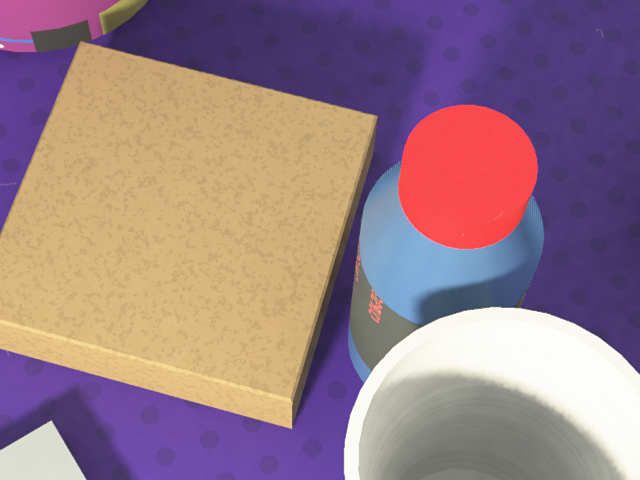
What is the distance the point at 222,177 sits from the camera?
0.395 meters

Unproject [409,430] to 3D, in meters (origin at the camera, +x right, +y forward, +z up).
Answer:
(0.023, 0.345, -0.048)

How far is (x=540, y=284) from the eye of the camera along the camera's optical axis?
1.350ft

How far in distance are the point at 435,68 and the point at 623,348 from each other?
109 millimetres

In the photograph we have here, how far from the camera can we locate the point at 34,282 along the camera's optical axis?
38.0 centimetres

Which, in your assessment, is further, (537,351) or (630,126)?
(630,126)

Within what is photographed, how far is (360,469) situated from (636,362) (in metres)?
0.134

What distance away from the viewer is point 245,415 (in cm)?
39.1

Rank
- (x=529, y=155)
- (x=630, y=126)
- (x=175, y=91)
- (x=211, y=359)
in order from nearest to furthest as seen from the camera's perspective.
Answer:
1. (x=529, y=155)
2. (x=211, y=359)
3. (x=175, y=91)
4. (x=630, y=126)

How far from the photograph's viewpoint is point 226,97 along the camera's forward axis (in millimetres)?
407

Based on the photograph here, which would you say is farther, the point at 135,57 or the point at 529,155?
the point at 135,57

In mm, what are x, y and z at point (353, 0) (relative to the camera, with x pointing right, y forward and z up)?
(11, 453, 80)

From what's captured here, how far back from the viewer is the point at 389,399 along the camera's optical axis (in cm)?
31.5

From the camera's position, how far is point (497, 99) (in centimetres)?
43.8

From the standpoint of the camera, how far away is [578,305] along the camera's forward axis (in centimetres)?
40.9

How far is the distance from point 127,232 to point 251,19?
0.324 feet

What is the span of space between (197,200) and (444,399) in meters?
0.099
